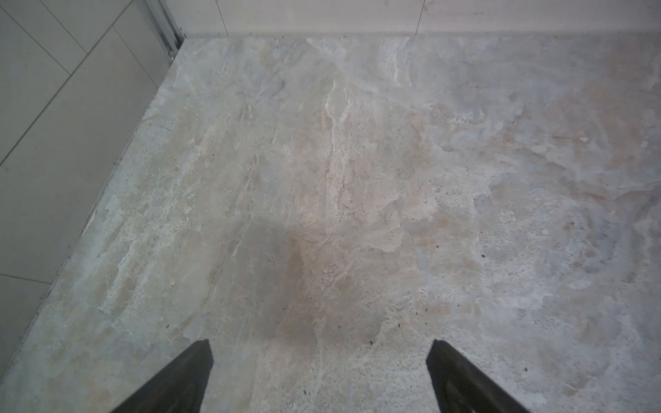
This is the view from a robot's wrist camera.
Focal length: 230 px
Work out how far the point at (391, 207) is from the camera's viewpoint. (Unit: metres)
I'd estimate 0.226 metres.
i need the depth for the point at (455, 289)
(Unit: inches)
That's 7.5 inches.
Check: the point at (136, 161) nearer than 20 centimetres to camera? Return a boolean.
false
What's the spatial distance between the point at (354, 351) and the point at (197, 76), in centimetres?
My estimate is 38.5 centimetres.
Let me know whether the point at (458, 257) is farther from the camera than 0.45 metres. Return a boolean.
false
